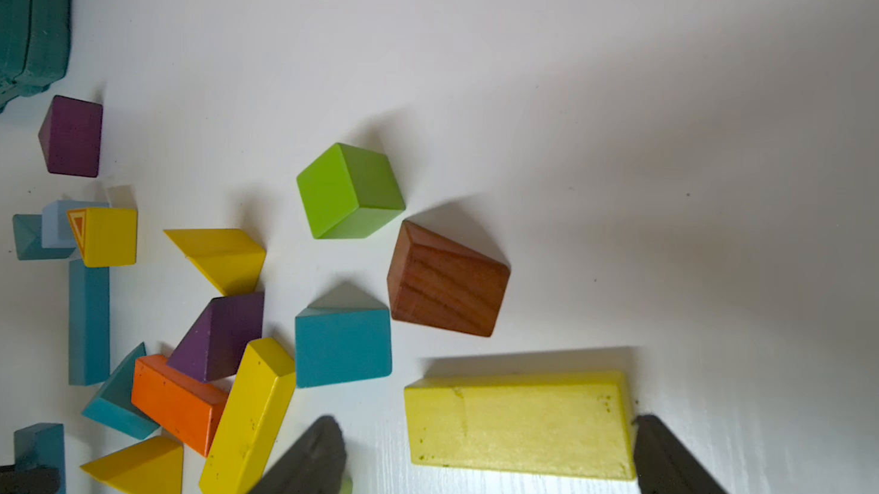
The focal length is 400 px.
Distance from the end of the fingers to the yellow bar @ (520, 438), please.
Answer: ~58 millimeters
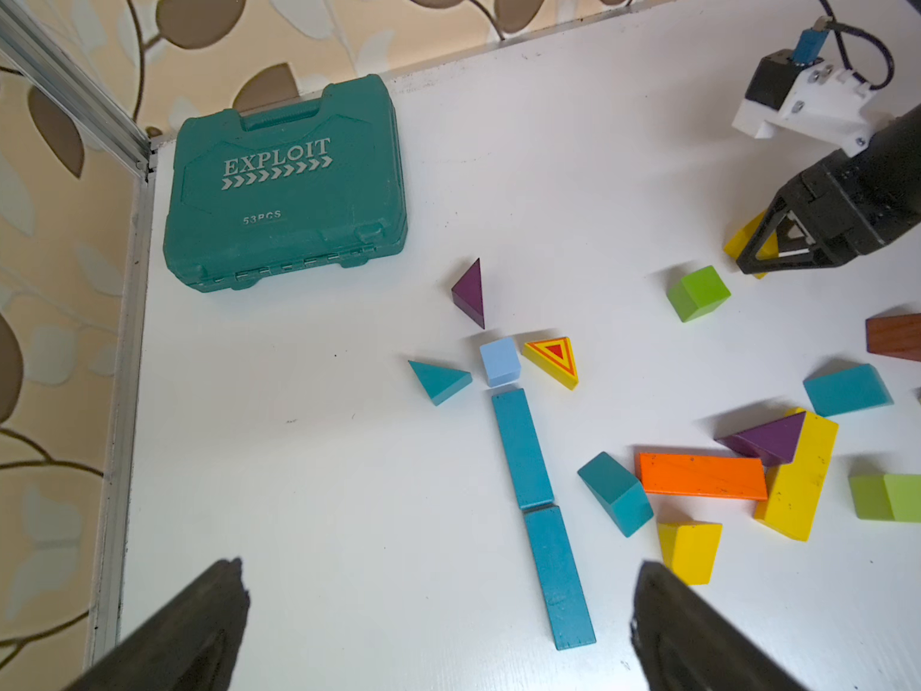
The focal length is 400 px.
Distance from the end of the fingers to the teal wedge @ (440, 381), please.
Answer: ~252 millimeters
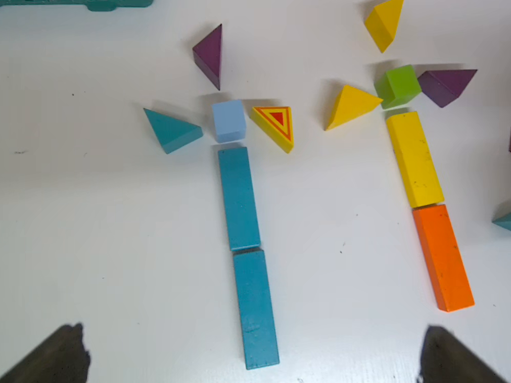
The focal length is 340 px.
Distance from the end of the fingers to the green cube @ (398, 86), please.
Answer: ~311 millimeters
